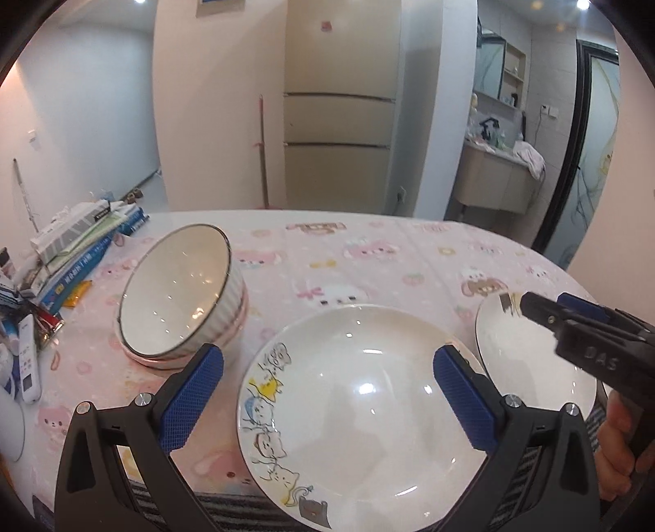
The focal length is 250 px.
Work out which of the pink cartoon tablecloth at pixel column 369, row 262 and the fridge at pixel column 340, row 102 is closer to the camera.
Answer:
pink cartoon tablecloth
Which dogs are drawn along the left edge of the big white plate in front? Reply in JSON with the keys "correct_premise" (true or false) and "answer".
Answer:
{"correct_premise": false, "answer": "The drawings along the left edge of the plate are cartoon cats, not dogs."}
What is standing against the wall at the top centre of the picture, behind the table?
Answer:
A beige fridge
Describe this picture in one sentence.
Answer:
A black gripper with blue pads reaches over a table with a pink cartoon cloth, holding plates, stacked bowls and a pile of clutter, with a bathroom sink visible in the background.
